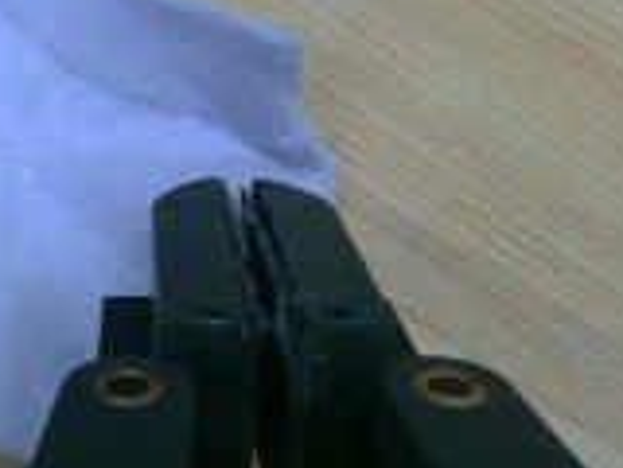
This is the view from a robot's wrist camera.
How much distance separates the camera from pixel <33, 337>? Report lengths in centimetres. 9.1
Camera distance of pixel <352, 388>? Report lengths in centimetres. 7.5
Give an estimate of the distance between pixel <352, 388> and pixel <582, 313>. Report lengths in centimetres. 5.4
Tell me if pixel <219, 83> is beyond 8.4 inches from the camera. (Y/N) N.
